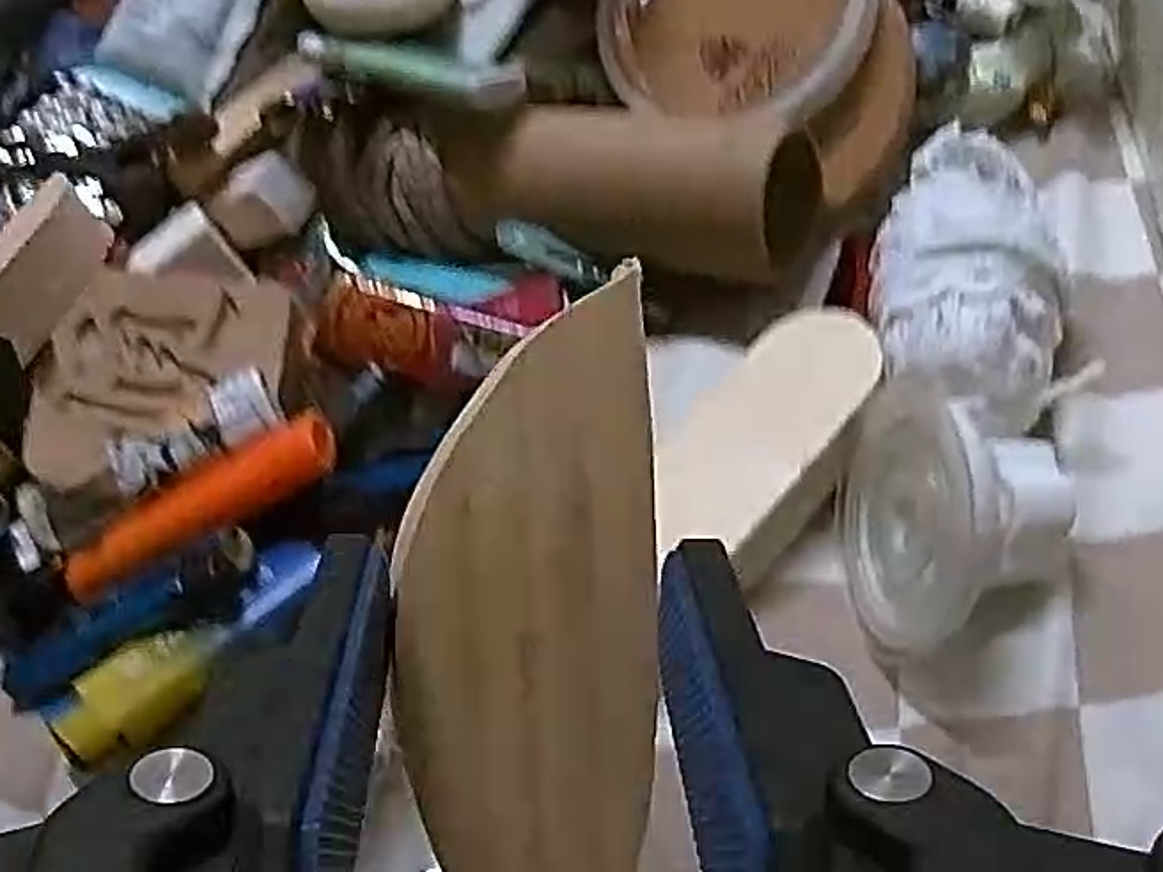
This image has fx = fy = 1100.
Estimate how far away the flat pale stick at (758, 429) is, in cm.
25.5
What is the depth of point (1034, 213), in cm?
23.9
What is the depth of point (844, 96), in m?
0.293
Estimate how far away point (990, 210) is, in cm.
23.8
